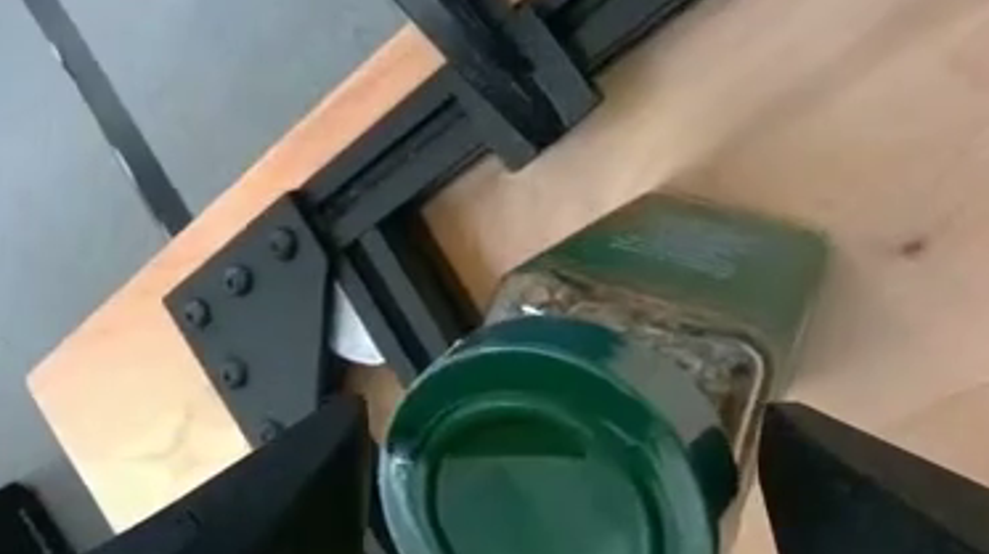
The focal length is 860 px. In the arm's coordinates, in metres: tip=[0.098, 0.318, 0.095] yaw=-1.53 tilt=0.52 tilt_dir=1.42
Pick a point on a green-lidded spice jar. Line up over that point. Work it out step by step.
Green-lidded spice jar: at (568, 459)
Spot straight below the gripper: (545, 442)
Error right in the picture ≈ 0.009 m
Error up in the picture ≈ 0.005 m
Picture right, in the arm's axes = (cos(yaw), sin(yaw)) = (cos(-1.53), sin(-1.53)) = (0.041, -0.999)
Picture up, in the arm's axes = (-sin(yaw), cos(yaw)) = (0.999, 0.041)
Move = error right × picture right + error up × picture up = 0.009 × (0.041, -0.999) + 0.005 × (0.999, 0.041) = (0.005, -0.009) m
Goal = tip + move = (0.098, 0.318) + (0.005, -0.009) = (0.103, 0.309) m
Distance to move = √(0.005² + (-0.009)²) = 0.010 m
Lined up to begin with (within 0.02 m)? 0.010 < 0.02, so yes
